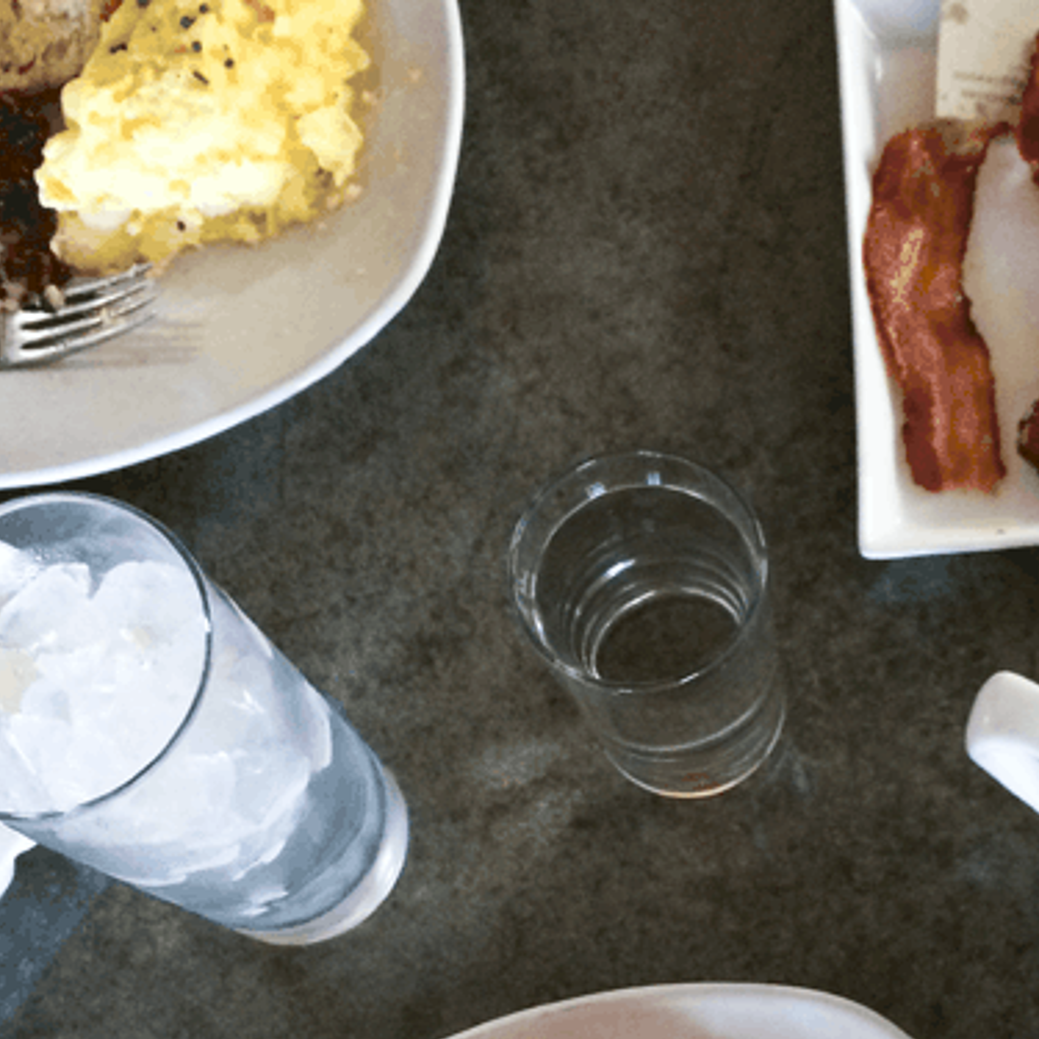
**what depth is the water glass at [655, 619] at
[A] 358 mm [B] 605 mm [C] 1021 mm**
[B] 605 mm

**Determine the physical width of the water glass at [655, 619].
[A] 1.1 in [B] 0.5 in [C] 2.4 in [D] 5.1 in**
[C] 2.4 in

